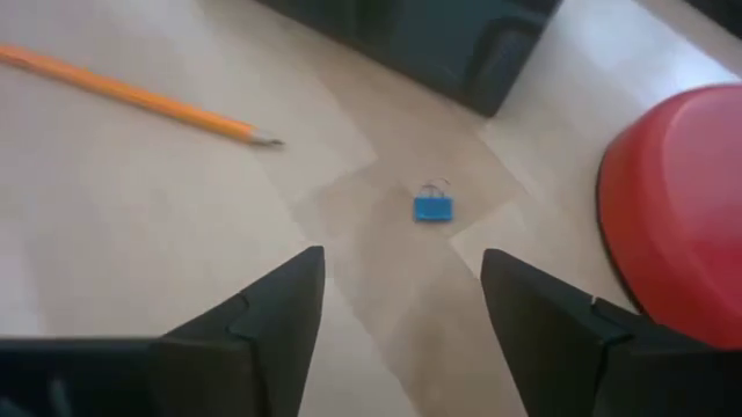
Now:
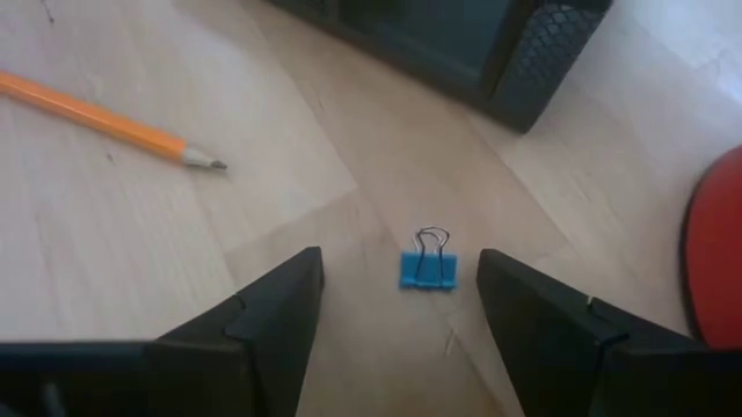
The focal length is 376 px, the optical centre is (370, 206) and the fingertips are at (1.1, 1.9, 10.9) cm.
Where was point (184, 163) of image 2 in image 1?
[249, 141]
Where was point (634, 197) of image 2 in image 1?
[567, 160]
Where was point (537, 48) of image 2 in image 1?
[499, 59]
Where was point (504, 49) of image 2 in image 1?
[478, 60]
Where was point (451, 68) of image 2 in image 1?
[439, 73]
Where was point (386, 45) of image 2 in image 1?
[390, 56]
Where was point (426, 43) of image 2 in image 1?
[419, 55]
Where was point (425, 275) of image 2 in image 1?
[431, 211]
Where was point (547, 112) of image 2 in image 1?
[507, 103]
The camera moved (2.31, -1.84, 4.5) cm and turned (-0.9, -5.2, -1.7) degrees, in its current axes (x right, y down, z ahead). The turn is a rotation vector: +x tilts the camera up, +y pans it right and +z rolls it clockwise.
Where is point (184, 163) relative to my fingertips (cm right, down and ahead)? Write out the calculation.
Same point in image 1: (249, 141)
Lens distortion: small
Without the rotation = (249, 141) rotated by (0.9, 5.2, 1.7) degrees = (287, 134)
Parallax in x = 287 - 184 = 103 px
Pixels from centre = 287 - 370 = -83 px
Depth = (focal length * move right - pixels from centre * move ahead) / parallax = (376 * 2.31 - (-83) * 4.5) / 103 = (868.56 - (-373.5)) / 103 = 1242.06 / 103 = 12.1 cm
Right of the camera = (x - centre x) * depth / focal length = (184 - 370) * 12.1 / 376 = -6.0 cm
Down from the camera = (y - centre y) * depth / focal length = (163 - 206) * 12.1 / 376 = -1.4 cm
From the fingertips = (right, down, depth) - fingertips = (-6.0, -1.4, 12.1) - (1.1, 1.9, 10.9) = (-7.1, -3.3, 1.2) cm
If I closed now, would that point be between the fingertips? no
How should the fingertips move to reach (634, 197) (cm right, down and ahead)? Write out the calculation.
Same point in image 1: (567, 160)
Lens distortion: small
Without the rotation = (567, 160) rotated by (0.9, 5.2, 1.7) degrees = (615, 158)
Parallax in y = 158 - 197 = -39 px
Pixels from centre = 158 - 206 = -48 px
Depth = (focal length * move down - pixels from centre * move ahead) / parallax = (376 * (-1.84) - (-48) * 4.5) / (-39) = (-691.84 - (-216)) / (-39) = -475.84 / (-39) = 12.2 cm
Right of the camera = (x - centre x) * depth / focal length = (634 - 370) * 12.2 / 376 = 8.6 cm
Down from the camera = (y - centre y) * depth / focal length = (197 - 206) * 12.2 / 376 = -0.3 cm
From the fingertips = (right, down, depth) - fingertips = (8.6, -0.3, 12.2) - (1.1, 1.9, 10.9) = (7.5, -2.2, 1.3) cm
If I closed now, would that point be between the fingertips? no
